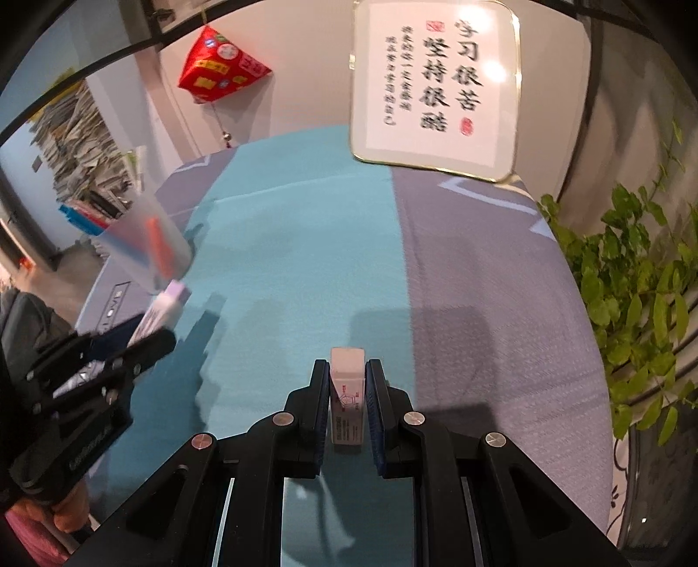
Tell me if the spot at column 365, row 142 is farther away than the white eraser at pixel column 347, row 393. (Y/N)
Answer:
Y
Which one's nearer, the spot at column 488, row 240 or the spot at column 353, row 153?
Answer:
spot at column 488, row 240
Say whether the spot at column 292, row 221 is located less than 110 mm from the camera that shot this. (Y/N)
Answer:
N
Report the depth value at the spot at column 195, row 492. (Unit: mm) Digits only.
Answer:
44
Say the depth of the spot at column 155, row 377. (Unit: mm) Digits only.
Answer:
174
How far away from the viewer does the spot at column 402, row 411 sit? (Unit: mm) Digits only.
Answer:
85
